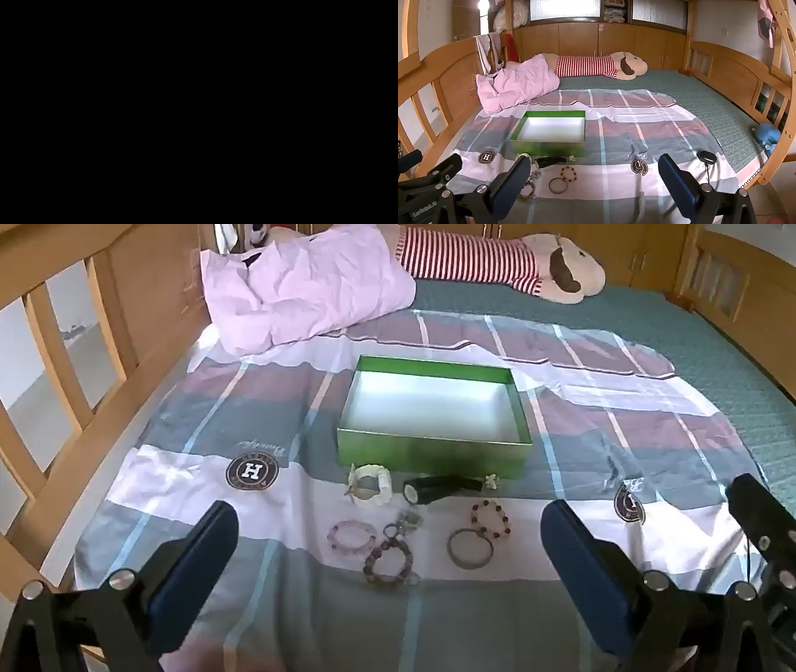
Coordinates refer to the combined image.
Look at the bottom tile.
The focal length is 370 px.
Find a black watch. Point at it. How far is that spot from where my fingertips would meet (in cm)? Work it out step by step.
Where the fingertips would meet: at (387, 493), depth ≈ 13.1 cm
Black watch: at (439, 487), depth ≈ 50.3 cm
Forward = object depth − fingertip depth = 50.3 − 13.1 = 37.2 cm
Right of the fingertips ≈ 7.1 cm
Down from the fingertips ≈ 9.1 cm
Straight-line distance = √(forward² + right² + down²) = √(37.2² + 7.1² + 9.1²) = 38.9 cm
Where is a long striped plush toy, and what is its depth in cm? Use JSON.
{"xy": [495, 263], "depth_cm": 120.4}
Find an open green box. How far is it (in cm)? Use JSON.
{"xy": [432, 446], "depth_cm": 49.8}
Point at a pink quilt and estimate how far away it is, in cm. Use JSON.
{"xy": [304, 287], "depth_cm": 83.1}
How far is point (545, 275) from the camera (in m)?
1.167
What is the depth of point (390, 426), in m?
0.613
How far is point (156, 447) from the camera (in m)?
0.536
